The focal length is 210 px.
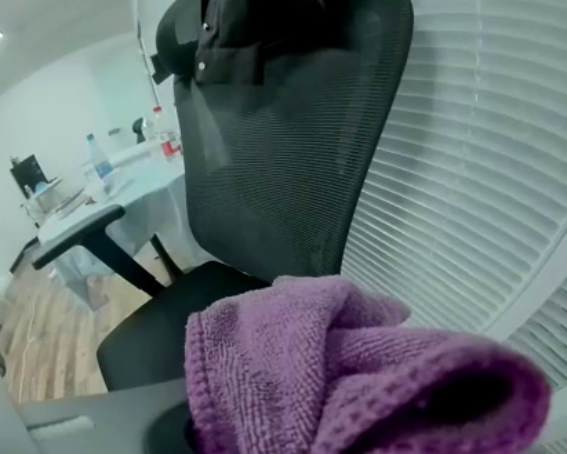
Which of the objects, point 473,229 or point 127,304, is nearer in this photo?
point 473,229

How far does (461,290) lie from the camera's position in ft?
0.918

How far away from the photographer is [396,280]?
0.411 metres

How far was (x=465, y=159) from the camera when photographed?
0.740 feet

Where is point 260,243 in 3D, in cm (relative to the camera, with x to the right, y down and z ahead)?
(-5.0, 3.4, 43.7)

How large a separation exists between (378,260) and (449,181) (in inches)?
9.18

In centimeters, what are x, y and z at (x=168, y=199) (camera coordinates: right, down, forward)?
(-34.2, -8.9, 58.8)

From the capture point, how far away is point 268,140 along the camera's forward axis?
33.9cm

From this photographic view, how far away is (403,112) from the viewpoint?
0.908 feet

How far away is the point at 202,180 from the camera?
47.7 centimetres

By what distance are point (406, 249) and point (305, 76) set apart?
0.339 m

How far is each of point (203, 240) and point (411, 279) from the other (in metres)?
0.522

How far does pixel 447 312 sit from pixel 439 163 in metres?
0.273

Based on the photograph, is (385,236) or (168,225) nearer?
(385,236)

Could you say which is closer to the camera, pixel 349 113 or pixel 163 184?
pixel 349 113

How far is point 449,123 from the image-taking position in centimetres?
22.7

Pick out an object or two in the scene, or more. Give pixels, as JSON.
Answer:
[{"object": "cloth", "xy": [334, 382]}]

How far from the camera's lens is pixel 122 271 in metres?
0.460
